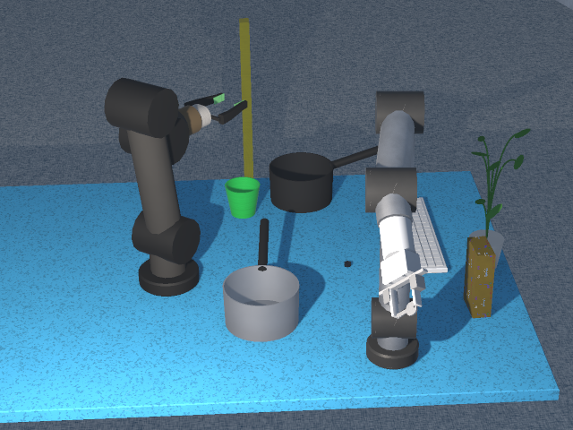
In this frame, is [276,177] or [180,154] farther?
[276,177]

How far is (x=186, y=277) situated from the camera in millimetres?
2783

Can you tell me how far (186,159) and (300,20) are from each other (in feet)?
5.98

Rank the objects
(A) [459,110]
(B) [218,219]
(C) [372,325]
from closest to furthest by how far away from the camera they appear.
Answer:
1. (C) [372,325]
2. (B) [218,219]
3. (A) [459,110]

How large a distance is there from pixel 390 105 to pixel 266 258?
1.905 ft

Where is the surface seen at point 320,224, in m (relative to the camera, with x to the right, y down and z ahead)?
(0.089, 0.024, 3.065)

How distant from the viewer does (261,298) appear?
9.023ft

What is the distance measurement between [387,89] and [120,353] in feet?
11.44

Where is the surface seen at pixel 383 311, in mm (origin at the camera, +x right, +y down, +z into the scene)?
(202, 200, 2480)

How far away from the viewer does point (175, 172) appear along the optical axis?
16.664 ft

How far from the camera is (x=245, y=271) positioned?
270.7 cm

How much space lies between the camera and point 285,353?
2.57 metres

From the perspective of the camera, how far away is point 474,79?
5.93 metres

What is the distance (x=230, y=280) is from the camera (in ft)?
8.80

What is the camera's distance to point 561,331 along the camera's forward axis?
13.168 feet

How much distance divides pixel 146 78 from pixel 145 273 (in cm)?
331.8

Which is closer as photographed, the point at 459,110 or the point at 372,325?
the point at 372,325
